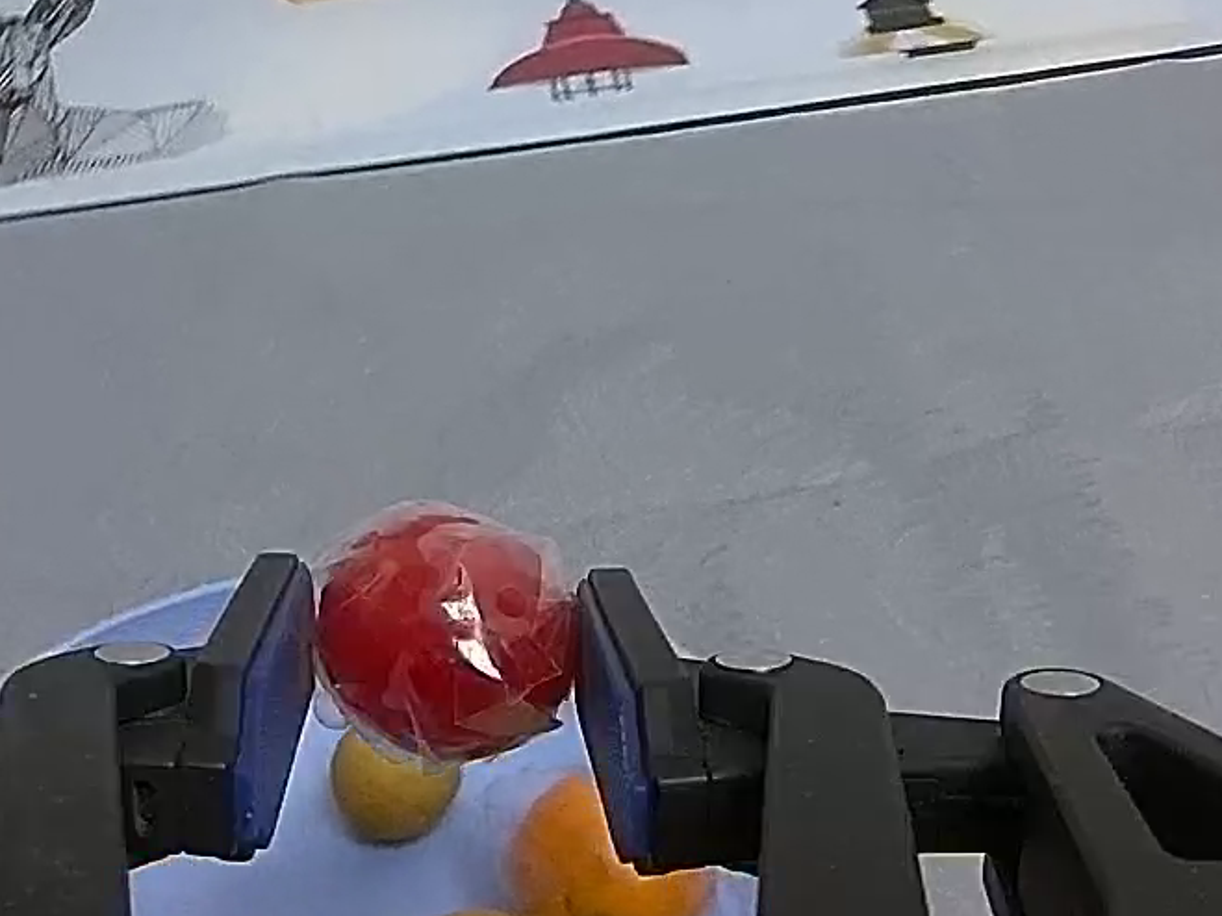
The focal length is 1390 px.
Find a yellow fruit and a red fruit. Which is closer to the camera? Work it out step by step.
Yellow fruit: at (382, 796), depth ≈ 26.4 cm
Red fruit: at (444, 620), depth ≈ 13.5 cm
Comparison: 13.5 < 26.4
Closer: red fruit
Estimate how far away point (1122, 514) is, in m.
0.31
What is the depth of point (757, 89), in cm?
53.5
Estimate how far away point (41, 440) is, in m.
0.41
